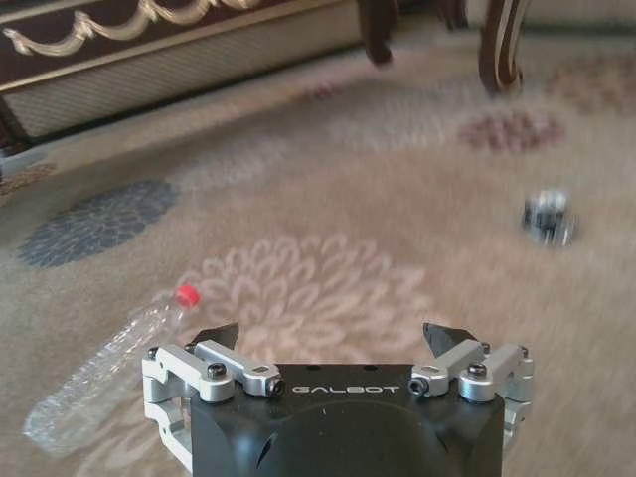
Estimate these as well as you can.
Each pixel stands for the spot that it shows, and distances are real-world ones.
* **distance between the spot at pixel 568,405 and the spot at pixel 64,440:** 49.0 centimetres
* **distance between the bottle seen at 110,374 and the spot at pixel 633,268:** 61.0 centimetres
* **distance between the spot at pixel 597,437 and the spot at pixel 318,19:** 200.0 centimetres
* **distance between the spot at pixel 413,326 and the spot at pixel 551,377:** 13.8 centimetres
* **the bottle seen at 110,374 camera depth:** 45.2 centimetres
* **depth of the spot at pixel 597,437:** 30.3 centimetres
